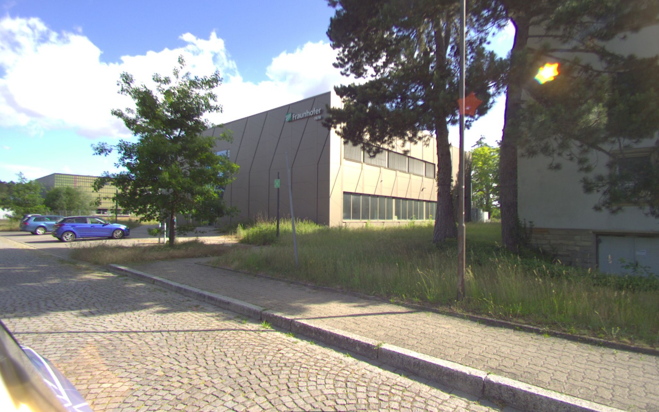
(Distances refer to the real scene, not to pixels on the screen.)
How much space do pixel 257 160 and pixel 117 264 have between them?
20.4m

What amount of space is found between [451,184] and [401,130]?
4893 millimetres

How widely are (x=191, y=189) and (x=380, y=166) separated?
1976 centimetres

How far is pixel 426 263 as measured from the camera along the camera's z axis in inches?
326

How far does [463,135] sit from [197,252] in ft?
31.5

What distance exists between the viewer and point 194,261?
10.7 m

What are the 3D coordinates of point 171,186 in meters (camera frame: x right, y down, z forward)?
(-5.14, -0.61, 11.54)

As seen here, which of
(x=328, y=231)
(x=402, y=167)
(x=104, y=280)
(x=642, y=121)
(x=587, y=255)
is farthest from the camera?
(x=402, y=167)

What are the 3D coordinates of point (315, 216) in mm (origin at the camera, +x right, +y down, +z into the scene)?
(-634, 809, 24924)

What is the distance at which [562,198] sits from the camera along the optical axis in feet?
49.8

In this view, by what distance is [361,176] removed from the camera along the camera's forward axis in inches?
1066

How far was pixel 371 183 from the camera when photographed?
2830 cm

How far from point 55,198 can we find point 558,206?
80062 millimetres

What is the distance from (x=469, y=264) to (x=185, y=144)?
10651 mm

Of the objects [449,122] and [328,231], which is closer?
[449,122]

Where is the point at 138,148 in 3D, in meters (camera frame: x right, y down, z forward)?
(-6.63, -1.96, 12.22)

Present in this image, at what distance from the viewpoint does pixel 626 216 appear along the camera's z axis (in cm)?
1374

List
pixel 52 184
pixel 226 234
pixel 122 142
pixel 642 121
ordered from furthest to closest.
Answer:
pixel 52 184 → pixel 226 234 → pixel 122 142 → pixel 642 121

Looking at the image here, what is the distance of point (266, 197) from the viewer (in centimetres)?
2863

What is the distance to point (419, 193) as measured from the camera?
34.7 metres

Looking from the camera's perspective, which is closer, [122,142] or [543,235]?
[122,142]

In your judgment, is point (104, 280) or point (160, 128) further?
point (160, 128)

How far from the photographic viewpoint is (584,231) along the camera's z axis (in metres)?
14.6
